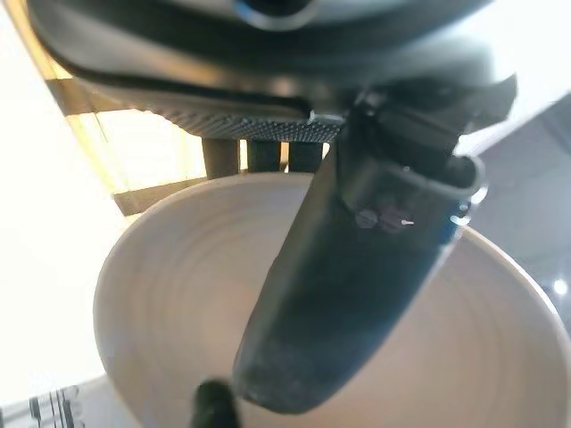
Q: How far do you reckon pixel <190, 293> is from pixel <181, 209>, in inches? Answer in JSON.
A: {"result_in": 2.6}
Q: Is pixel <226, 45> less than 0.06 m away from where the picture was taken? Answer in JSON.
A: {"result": true}
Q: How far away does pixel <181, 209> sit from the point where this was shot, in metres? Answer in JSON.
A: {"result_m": 0.114}
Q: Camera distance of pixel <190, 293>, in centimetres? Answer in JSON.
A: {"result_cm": 15.8}
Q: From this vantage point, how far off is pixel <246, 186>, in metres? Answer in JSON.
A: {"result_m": 0.105}
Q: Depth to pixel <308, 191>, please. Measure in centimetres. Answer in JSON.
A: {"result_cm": 6.9}
